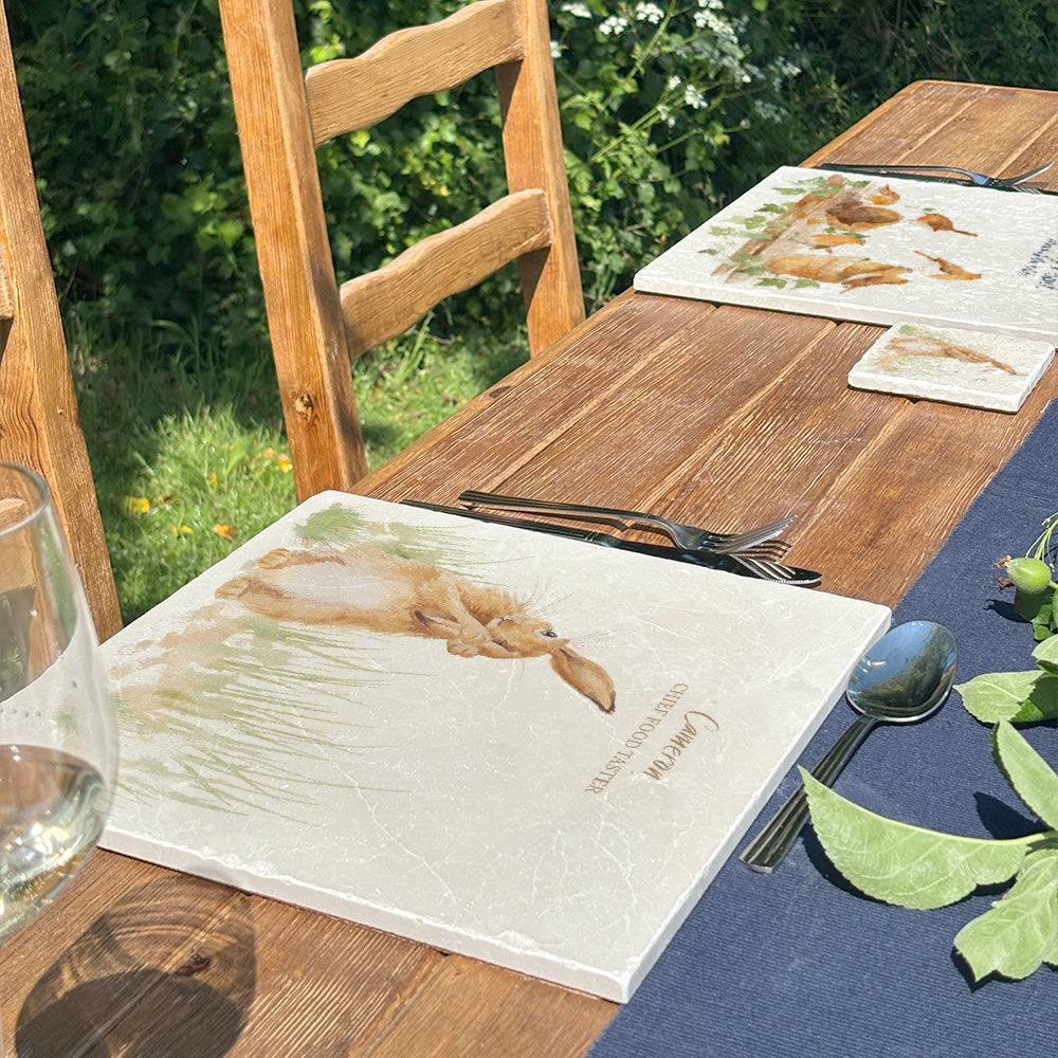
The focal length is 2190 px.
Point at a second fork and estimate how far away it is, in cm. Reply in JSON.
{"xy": [634, 521], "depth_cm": 119.2}
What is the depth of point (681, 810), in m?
0.940
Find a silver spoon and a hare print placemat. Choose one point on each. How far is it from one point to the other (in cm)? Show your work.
Silver spoon: pixel (878, 699), depth ≈ 101.7 cm
Hare print placemat: pixel (467, 731), depth ≈ 98.9 cm
Gap across the image ≈ 19.0 cm
Depth gap = 101.7 - 98.9 = 2.8 cm
Total distance = sqrt(gap across the image^2 + depth gap^2) = sqrt(19.0^2 + 2.8^2) = 19.2 cm
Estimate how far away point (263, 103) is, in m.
1.441
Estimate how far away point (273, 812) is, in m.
0.952
